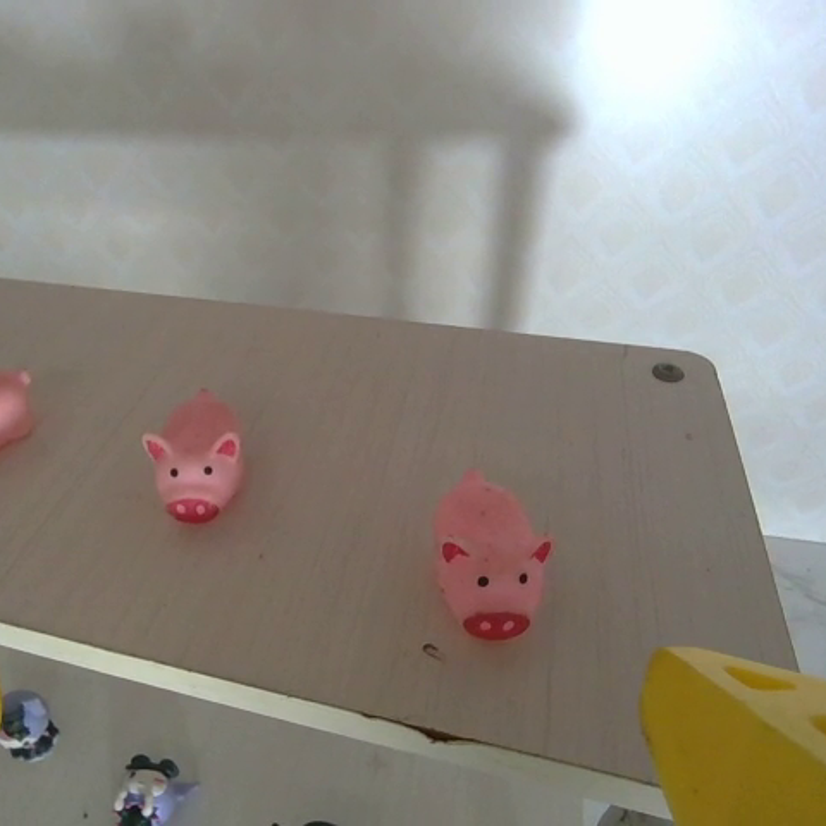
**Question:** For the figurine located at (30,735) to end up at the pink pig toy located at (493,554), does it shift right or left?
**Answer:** right

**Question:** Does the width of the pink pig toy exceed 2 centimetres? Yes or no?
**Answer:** yes

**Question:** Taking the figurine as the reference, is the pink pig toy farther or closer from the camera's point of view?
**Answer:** closer

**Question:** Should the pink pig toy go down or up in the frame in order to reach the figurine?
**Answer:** down

